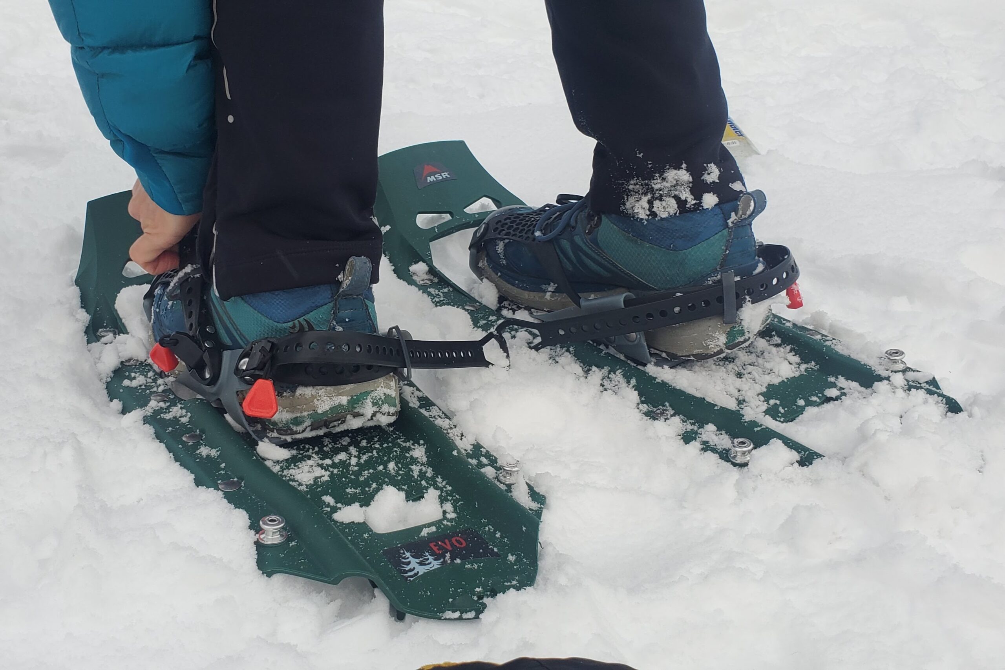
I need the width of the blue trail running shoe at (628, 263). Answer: 9.8 centimetres
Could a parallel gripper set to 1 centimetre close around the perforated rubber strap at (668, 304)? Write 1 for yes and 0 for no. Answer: 0
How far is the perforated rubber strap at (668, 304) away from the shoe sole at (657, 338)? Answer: 4.8 centimetres
